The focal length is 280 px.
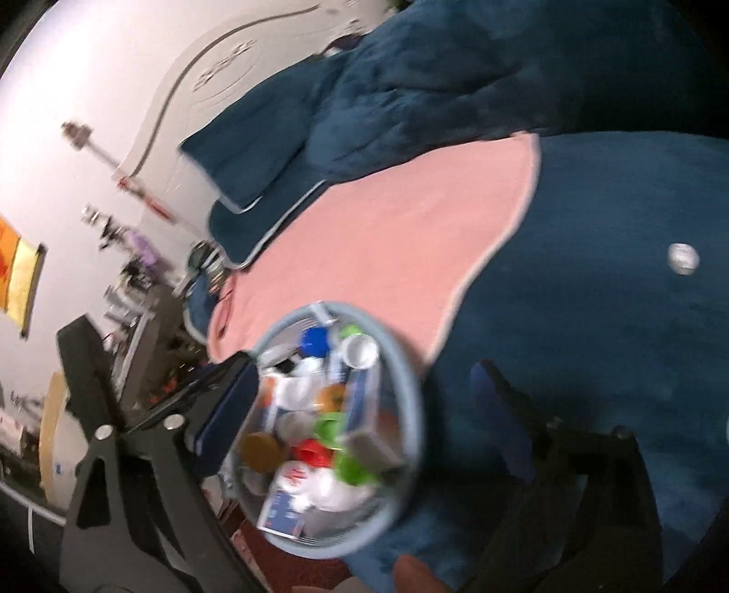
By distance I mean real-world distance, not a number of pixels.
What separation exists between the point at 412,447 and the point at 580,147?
1.336ft

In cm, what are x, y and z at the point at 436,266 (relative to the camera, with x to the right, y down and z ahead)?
(8.7, -2.9, 31.2)

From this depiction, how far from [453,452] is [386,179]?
0.465 meters

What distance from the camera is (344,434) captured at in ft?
0.489

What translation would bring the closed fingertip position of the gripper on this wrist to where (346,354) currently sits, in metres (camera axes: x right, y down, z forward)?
(-0.012, 0.015, 0.098)

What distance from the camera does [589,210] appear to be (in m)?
0.216

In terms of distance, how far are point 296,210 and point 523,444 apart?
64.4 centimetres

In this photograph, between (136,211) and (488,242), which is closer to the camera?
(488,242)

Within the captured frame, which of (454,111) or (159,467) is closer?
(159,467)

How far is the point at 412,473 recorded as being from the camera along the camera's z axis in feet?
0.489

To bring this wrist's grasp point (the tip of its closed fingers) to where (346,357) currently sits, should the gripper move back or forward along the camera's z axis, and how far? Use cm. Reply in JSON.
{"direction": "forward", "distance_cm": 9.7}

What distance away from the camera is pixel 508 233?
27.2cm

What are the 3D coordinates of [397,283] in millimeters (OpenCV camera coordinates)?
(44, -10, 338)

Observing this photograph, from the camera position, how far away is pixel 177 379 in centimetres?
77.8

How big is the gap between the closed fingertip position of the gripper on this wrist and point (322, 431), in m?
0.088

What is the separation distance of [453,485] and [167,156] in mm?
1045

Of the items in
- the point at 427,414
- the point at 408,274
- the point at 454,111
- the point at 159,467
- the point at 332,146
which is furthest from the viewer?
the point at 332,146

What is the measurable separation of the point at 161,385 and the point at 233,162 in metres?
0.777

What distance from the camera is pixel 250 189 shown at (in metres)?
0.701

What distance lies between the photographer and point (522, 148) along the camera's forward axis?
32.0cm

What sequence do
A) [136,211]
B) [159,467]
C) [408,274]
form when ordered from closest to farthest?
1. [159,467]
2. [408,274]
3. [136,211]

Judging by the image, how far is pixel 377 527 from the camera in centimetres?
13.7

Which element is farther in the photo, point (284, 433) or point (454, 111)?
point (454, 111)

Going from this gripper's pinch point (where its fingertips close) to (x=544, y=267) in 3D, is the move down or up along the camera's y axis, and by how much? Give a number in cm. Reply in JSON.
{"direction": "up", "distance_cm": 5.9}

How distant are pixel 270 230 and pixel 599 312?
625 millimetres

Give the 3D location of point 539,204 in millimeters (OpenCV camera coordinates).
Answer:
(206, -100, 265)

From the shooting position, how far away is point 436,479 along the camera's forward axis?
0.623 feet
